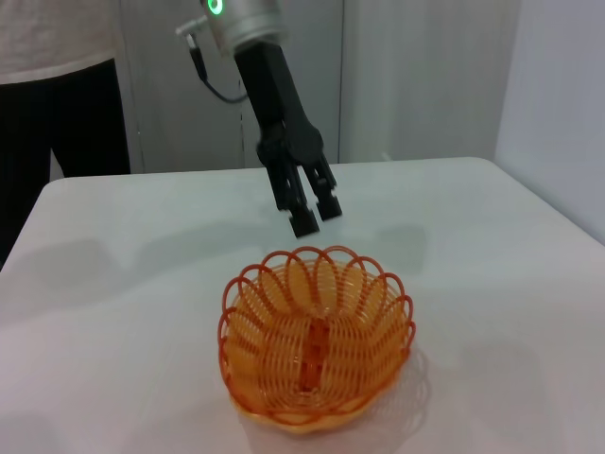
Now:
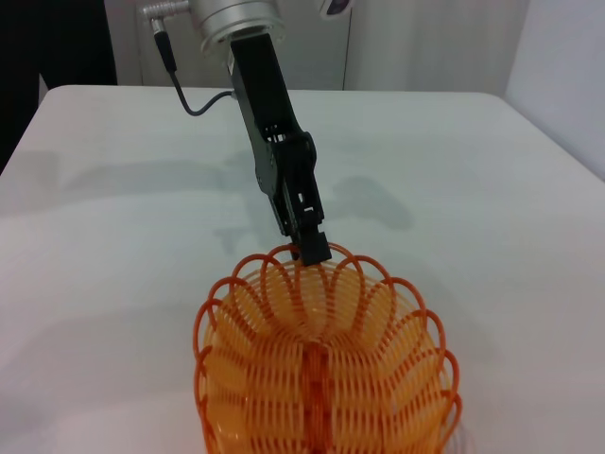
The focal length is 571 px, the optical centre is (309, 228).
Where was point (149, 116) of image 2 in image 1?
[147, 204]
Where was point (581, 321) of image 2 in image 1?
[591, 398]
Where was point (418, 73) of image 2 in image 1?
[411, 137]
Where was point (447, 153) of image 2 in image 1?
[443, 222]
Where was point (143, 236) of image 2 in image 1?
[140, 333]
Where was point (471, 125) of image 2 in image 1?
[465, 191]
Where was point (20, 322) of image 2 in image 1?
[16, 436]
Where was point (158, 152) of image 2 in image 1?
[155, 241]
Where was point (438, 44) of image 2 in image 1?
[428, 110]
